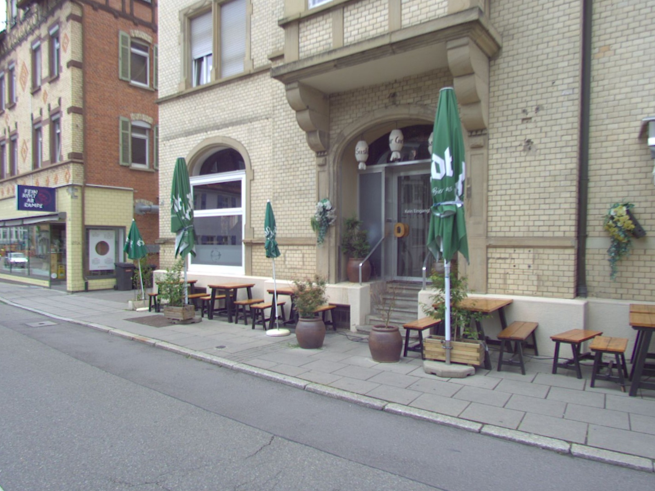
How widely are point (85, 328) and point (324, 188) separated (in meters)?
5.86

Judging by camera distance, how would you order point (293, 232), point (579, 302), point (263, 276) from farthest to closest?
point (263, 276)
point (293, 232)
point (579, 302)

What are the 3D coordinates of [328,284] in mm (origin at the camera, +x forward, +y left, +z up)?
(7256, -7, -602)

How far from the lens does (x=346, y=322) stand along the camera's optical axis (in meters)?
8.76

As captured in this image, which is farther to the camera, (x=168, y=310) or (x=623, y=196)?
(x=168, y=310)

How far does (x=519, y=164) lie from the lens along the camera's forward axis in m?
6.97

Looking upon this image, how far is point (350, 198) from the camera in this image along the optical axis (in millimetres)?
9129

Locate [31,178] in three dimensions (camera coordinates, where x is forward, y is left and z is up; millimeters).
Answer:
(18720, 12710, 2785)

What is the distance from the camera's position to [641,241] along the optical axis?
6.46 metres

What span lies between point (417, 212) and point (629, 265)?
3.51 m

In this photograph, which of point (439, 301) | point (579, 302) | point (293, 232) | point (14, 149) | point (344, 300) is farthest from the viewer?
point (14, 149)

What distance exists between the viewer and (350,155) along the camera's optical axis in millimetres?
9048

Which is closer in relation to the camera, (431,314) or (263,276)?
(431,314)

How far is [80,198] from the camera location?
16235 millimetres

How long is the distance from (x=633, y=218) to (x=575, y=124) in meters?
1.45

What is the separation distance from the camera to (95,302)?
1419 centimetres

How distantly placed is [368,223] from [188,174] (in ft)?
12.9

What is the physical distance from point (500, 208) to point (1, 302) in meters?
15.6

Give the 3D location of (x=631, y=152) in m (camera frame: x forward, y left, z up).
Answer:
(6.58, -4.10, 1.23)

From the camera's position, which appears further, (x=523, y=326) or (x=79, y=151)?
(x=79, y=151)

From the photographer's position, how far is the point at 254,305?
33.4 feet

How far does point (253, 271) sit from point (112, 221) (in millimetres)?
9509

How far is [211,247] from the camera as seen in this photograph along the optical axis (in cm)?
1270
